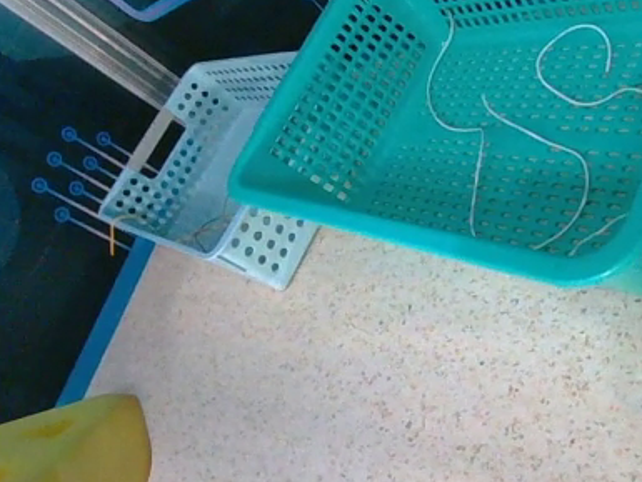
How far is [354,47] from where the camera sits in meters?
0.550

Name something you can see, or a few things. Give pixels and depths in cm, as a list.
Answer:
- teal basket (362, 62): 55.2 cm

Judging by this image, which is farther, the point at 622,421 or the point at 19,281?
the point at 19,281

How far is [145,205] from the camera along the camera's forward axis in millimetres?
771

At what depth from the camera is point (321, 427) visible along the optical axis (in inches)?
18.75

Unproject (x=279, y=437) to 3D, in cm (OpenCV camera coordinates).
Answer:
(-2.9, 14.4, 50.2)

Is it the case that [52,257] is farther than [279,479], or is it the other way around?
[52,257]

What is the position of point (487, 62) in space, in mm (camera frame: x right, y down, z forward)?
(139, -148, 523)

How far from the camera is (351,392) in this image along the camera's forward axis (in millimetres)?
471

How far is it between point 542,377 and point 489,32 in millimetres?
303

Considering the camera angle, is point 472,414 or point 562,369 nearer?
point 562,369

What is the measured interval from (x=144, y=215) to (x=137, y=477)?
696mm

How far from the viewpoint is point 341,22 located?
541 mm

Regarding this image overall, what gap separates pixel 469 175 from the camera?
1.568 ft

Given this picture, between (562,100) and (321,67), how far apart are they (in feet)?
0.663

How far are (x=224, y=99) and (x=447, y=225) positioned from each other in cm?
42.5

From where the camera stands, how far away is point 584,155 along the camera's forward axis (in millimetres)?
411

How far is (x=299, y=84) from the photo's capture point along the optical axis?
532mm
